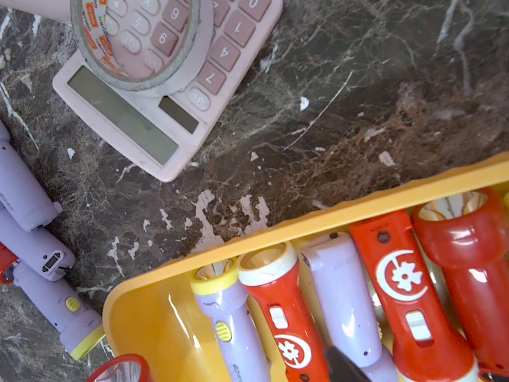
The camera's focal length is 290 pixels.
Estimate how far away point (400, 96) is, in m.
0.19
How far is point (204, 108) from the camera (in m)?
0.21
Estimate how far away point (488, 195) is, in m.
0.15
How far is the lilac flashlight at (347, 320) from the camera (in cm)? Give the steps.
Real span ≈ 3.3 cm
Edge pixels: (327, 328), (374, 312)
Span in pixels = sqrt((374 - 327)^2 + (328 - 312)^2) = 50 px
Distance = focal length * real span / span in pixels = 290 * 3.3 / 50 = 19.1 cm
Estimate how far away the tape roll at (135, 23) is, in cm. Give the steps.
Real span ≈ 8.4 cm
Edge pixels: (72, 23), (213, 23)
Span in pixels = 213 - 72 = 141 px
Distance = focal length * real span / span in pixels = 290 * 8.4 / 141 = 17.3 cm
